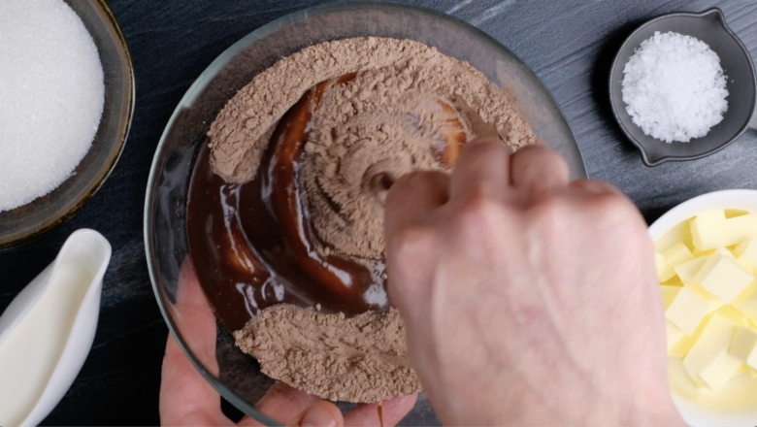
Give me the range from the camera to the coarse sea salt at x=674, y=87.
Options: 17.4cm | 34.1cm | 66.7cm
34.1cm
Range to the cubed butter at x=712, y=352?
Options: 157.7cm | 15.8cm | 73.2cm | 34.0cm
34.0cm
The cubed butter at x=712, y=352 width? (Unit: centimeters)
2.3cm
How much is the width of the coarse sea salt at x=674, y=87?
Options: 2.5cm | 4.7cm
4.7cm
